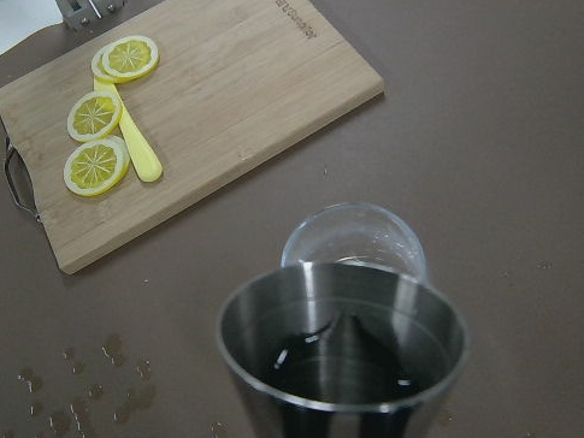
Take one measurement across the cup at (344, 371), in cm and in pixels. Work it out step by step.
Physical size ≈ 9.7 cm
Edges: (230, 371), (459, 371)
Size in the image = 459 − 230 = 229 px
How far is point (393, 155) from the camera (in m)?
0.487
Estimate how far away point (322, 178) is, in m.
0.488
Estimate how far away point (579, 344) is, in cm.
39.0
